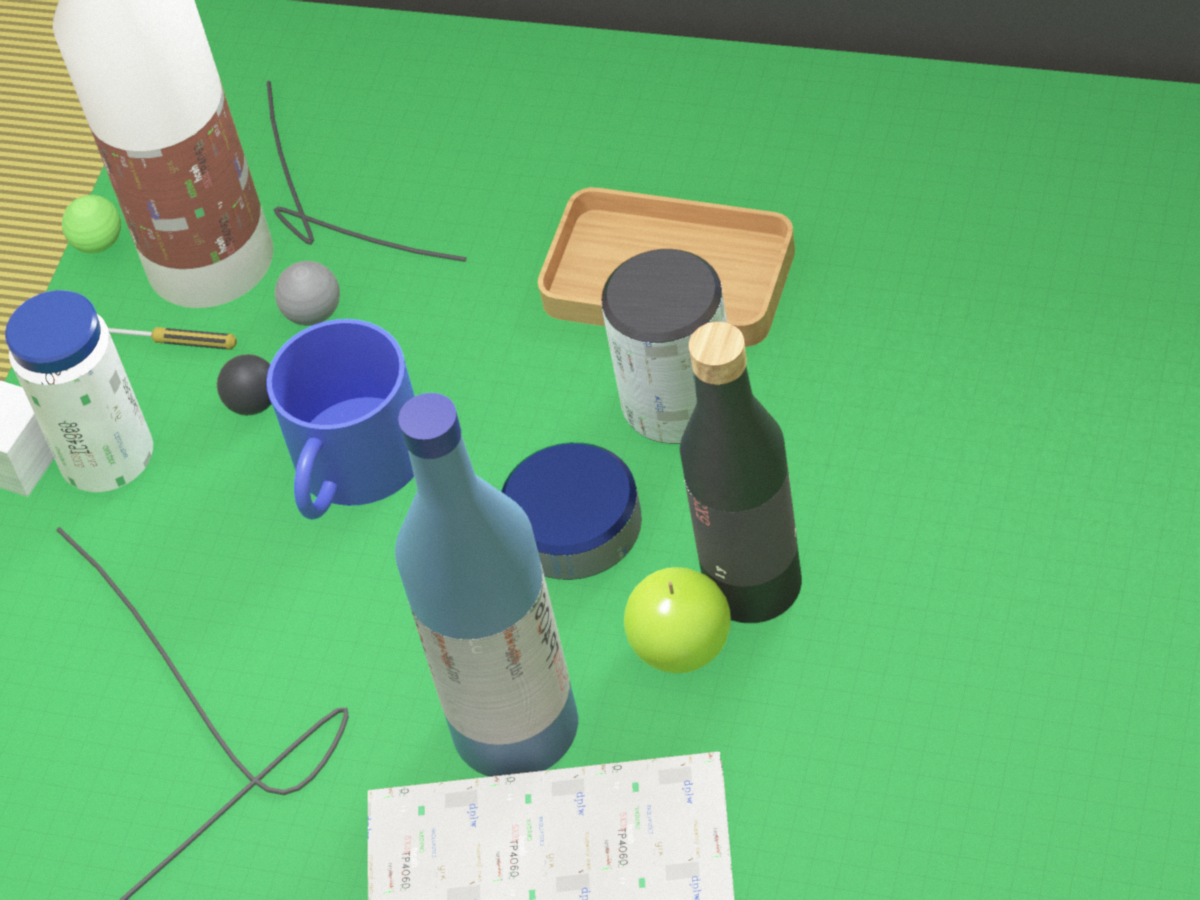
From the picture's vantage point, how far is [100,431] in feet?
6.055

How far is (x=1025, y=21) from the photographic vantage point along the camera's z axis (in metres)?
2.013

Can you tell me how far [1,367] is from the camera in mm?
2783

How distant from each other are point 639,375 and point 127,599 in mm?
348

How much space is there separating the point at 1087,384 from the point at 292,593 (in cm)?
51.2

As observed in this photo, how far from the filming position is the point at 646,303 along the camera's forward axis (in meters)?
1.791

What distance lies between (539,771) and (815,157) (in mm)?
501

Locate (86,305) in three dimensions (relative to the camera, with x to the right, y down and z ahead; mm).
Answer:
(-314, -88, 1810)

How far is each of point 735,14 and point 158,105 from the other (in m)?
0.453

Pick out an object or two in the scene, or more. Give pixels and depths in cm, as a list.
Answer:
- mug [338, 392]: 190.4 cm
- tray [665, 222]: 197.1 cm

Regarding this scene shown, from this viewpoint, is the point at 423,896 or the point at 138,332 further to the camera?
the point at 138,332

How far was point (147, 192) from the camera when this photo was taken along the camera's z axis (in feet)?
6.206

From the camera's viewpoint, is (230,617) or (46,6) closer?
(230,617)

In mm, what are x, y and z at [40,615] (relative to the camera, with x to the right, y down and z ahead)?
(-349, 103, 1845)

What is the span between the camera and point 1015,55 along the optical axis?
2.042 meters

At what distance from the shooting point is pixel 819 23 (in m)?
2.064

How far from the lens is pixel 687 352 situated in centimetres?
178.8

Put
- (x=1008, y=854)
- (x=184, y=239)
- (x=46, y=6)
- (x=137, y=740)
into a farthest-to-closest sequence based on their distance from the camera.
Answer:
(x=46, y=6) > (x=184, y=239) > (x=137, y=740) > (x=1008, y=854)
